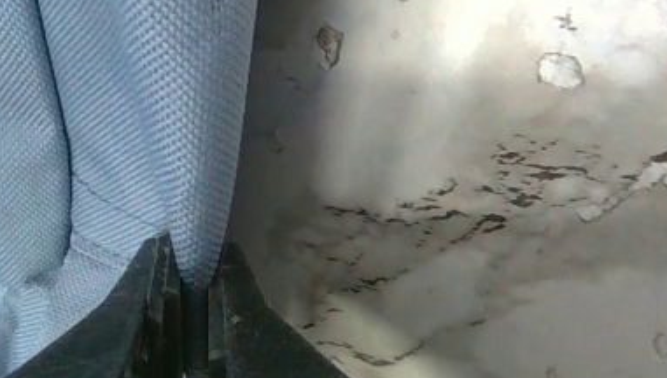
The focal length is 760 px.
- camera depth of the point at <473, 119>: 0.119 m
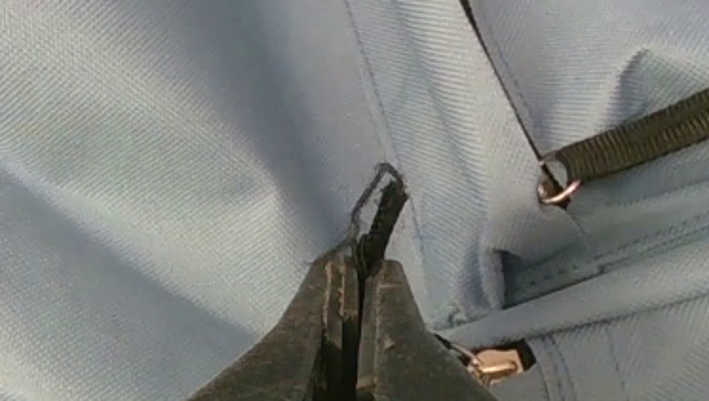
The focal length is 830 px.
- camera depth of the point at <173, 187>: 0.197 m
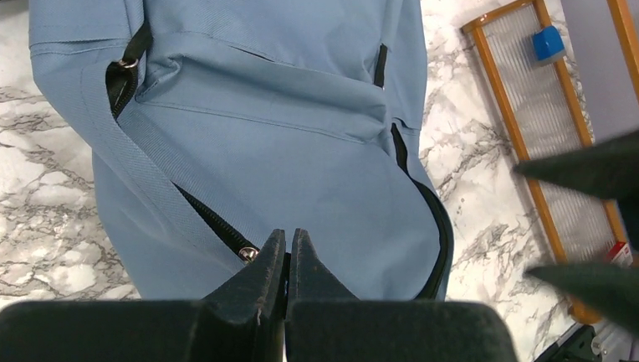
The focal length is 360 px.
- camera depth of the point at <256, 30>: 0.290 m
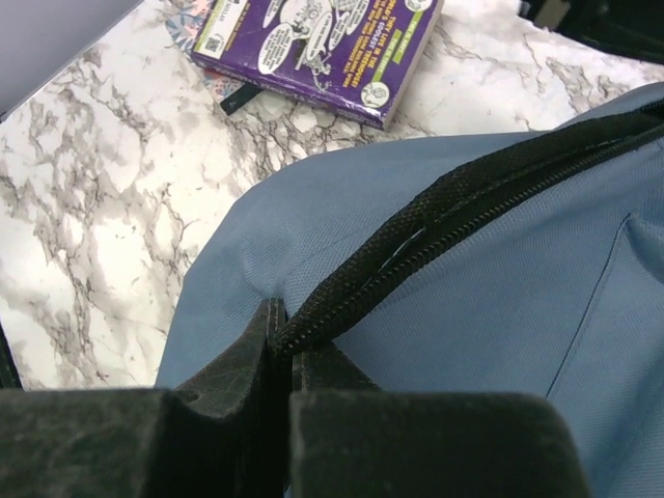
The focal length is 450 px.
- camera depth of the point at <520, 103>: 0.368 m
